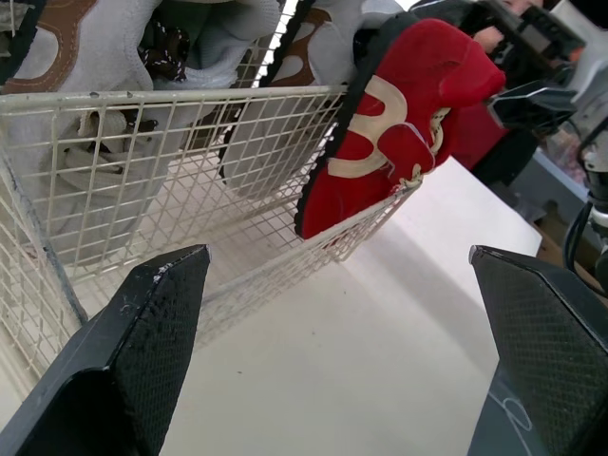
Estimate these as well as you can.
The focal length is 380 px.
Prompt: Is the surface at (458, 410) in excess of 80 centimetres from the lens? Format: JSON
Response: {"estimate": false}

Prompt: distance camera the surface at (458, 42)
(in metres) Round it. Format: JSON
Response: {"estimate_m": 0.20}

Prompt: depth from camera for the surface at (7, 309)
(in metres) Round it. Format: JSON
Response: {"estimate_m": 0.18}

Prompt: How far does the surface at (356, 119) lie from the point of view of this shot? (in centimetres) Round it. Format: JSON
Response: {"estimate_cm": 22}

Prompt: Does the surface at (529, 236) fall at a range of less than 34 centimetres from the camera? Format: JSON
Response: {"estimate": false}

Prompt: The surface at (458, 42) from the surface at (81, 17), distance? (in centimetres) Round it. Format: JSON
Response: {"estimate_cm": 17}

